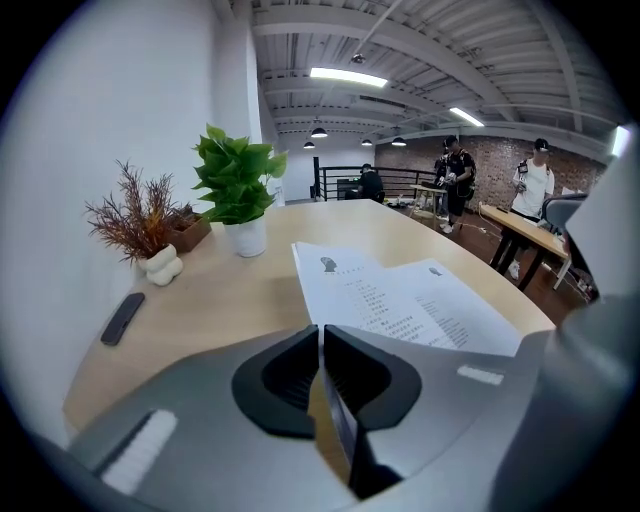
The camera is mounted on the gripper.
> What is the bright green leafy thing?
A potted plant
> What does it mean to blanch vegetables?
Boil briefly, then chill in ice water
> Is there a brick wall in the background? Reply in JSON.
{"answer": "yes"}
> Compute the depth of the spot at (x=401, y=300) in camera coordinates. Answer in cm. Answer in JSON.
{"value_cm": 20.3}
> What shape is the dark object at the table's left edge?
A rounded rectangle
